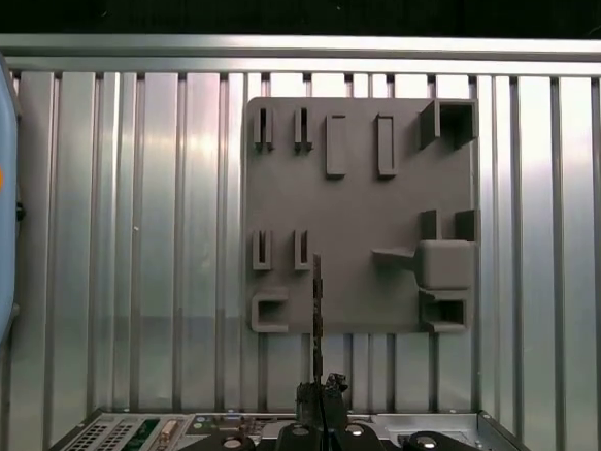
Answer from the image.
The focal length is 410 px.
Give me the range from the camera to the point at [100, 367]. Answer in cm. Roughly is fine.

I'd say 37 centimetres.

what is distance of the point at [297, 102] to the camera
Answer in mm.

381 millimetres.

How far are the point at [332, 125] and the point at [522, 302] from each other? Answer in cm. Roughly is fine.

Somewhere around 24 centimetres.

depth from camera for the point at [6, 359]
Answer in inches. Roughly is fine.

It's about 14 inches away.

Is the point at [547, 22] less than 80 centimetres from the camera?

nope

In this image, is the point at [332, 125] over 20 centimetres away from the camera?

yep

